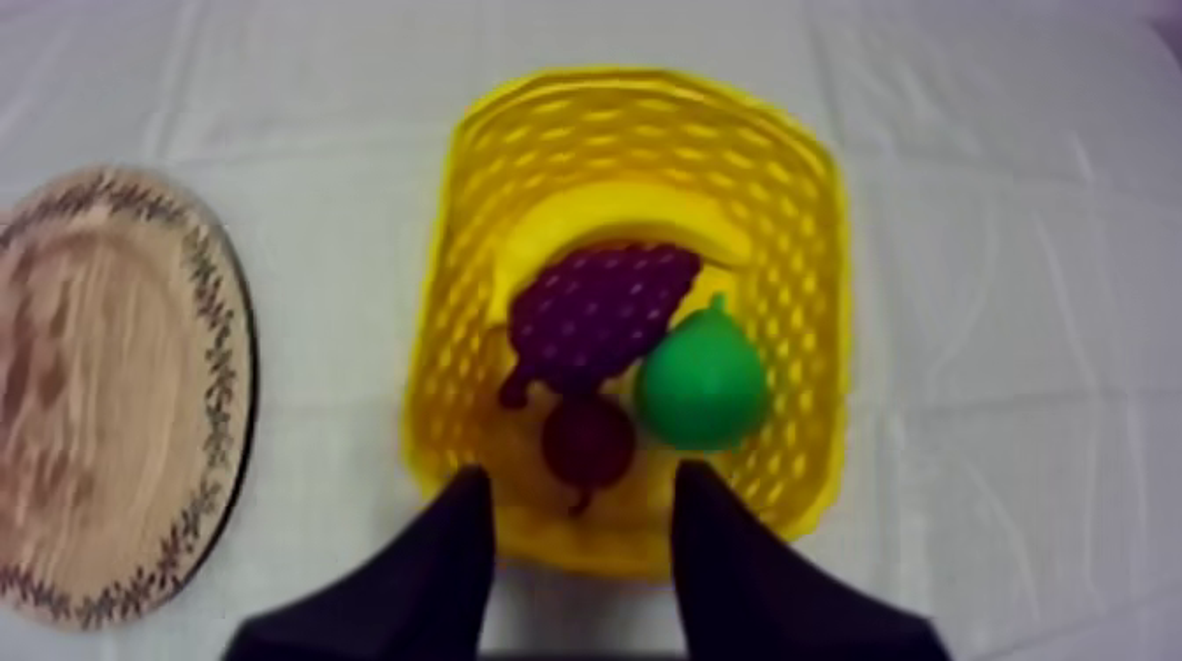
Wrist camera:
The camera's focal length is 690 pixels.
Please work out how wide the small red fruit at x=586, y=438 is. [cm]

approximately 4.8 cm

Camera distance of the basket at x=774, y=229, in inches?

approximately 13.9 in

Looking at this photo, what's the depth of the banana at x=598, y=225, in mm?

approximately 353 mm

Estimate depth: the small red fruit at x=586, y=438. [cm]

approximately 33.7 cm

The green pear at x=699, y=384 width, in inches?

approximately 2.6 in

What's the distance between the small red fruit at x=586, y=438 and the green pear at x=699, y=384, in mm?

approximately 64 mm

